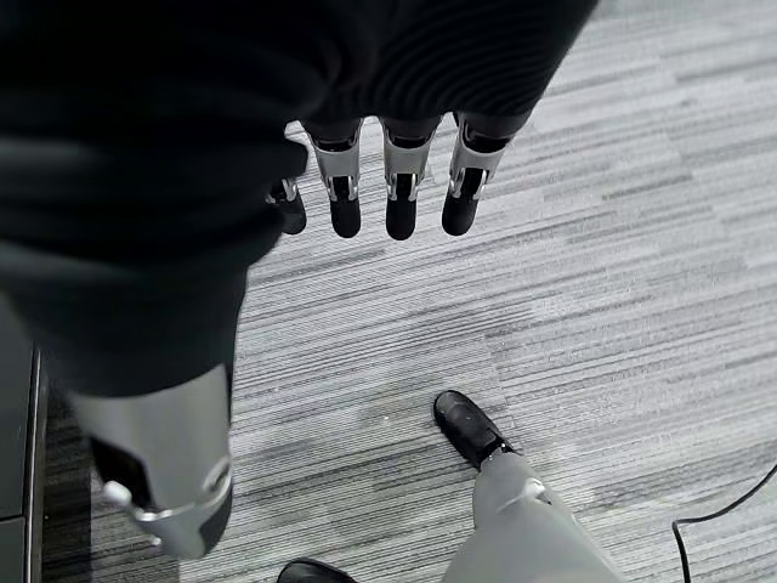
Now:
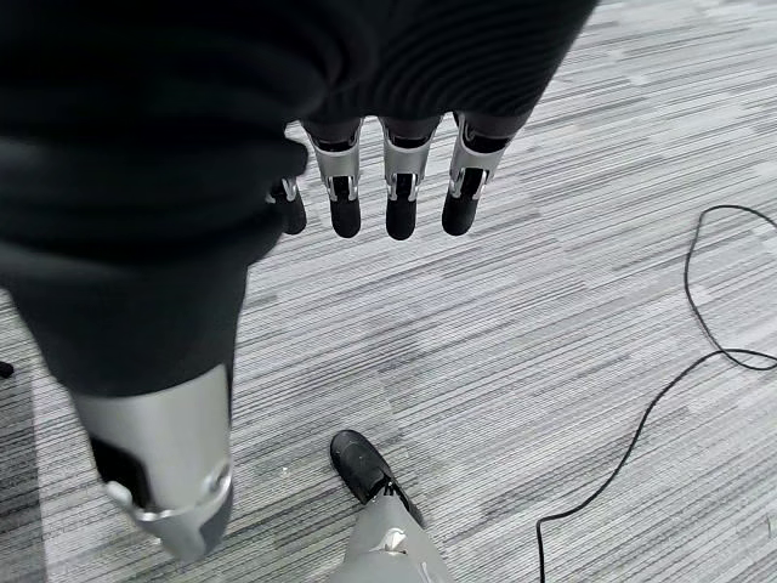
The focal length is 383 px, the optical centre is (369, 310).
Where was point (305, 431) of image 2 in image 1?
[407, 385]
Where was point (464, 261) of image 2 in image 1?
[594, 227]
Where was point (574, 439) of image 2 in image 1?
[713, 435]
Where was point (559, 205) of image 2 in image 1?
[718, 169]
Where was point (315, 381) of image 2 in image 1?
[418, 338]
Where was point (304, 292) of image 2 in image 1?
[413, 249]
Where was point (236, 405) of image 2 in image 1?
[342, 352]
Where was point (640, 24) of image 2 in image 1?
out of view
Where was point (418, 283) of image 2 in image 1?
[538, 248]
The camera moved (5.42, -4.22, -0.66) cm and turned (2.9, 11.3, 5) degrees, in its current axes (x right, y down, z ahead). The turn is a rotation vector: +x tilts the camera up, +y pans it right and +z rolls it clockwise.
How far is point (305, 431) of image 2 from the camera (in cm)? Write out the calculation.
Same point in image 1: (407, 385)
Lens distortion: small
Corrected for the turn = (407, 385) rotated by (-2.9, -11.3, -5) degrees = (339, 405)
Disparity in x = 339 - 305 = 34 px
Pixels from centre = 339 - 369 = -30 px
Depth = (focal length * move right - pixels from centre * move ahead) / disparity = (383 * 5.42 - (-30) * (-0.66)) / 34 = (2075.86 - 19.8) / 34 = 2056.06 / 34 = 60.5 cm
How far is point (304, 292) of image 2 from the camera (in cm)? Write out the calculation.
Same point in image 1: (413, 249)
Lens distortion: small
Corrected for the turn = (413, 249) rotated by (-2.9, -11.3, -5) degrees = (333, 269)
Disparity in x = 333 - 304 = 29 px
Pixels from centre = 333 - 369 = -36 px
Depth = (focal length * move right - pixels from centre * move ahead) / disparity = (383 * 5.42 - (-36) * (-0.66)) / 29 = (2075.86 - 23.76) / 29 = 2052.1 / 29 = 70.8 cm
